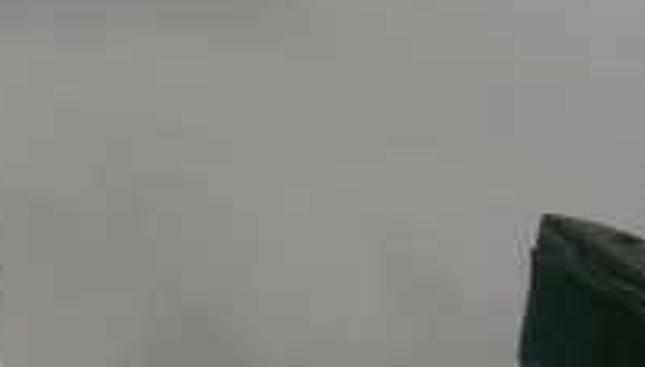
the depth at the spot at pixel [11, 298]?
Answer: roughly 5.0 inches
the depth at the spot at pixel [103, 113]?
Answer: roughly 6.3 inches
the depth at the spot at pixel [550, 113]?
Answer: roughly 7.7 inches
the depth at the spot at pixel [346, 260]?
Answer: roughly 6.0 inches
